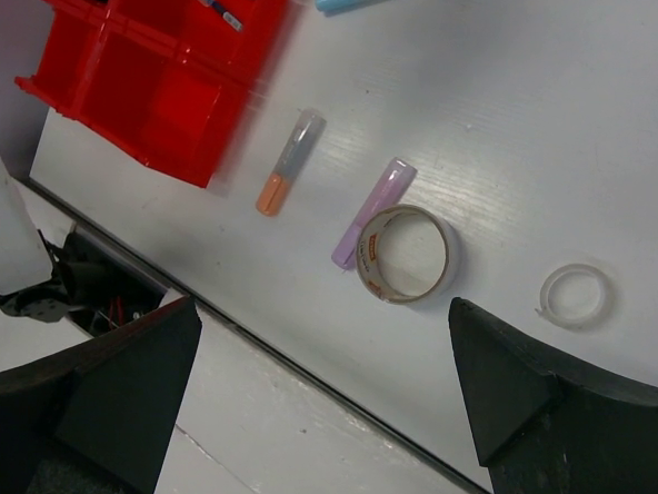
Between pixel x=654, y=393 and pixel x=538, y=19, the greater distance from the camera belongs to pixel x=538, y=19.
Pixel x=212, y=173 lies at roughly 19.4 inches from the camera.
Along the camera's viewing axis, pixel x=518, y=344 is 3.9 inches out.
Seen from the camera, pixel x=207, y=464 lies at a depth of 19.9 inches.
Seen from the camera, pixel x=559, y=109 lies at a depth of 13.9 inches.
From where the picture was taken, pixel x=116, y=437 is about 3.8 inches away.
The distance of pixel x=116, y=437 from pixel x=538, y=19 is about 16.5 inches.
